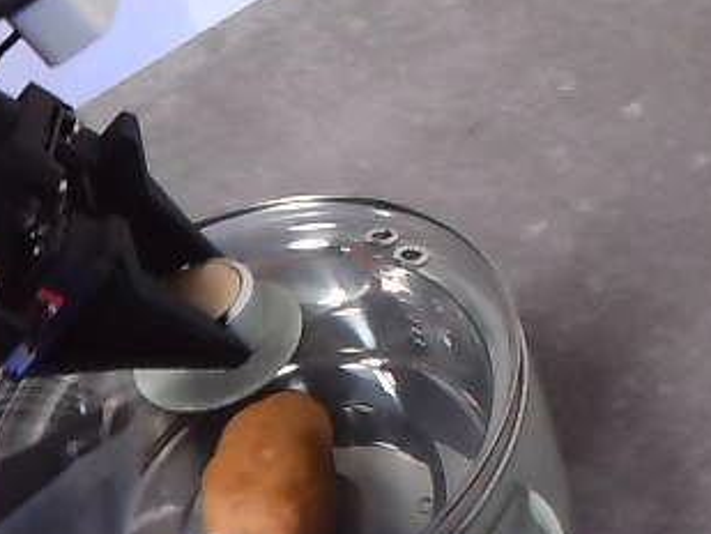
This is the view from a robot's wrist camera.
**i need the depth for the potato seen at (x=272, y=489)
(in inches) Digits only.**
17.9

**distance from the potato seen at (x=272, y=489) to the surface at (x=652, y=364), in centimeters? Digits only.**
24.1

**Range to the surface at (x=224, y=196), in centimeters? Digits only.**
79.4

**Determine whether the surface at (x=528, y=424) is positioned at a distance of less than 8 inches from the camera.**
No

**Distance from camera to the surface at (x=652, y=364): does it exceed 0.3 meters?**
Yes

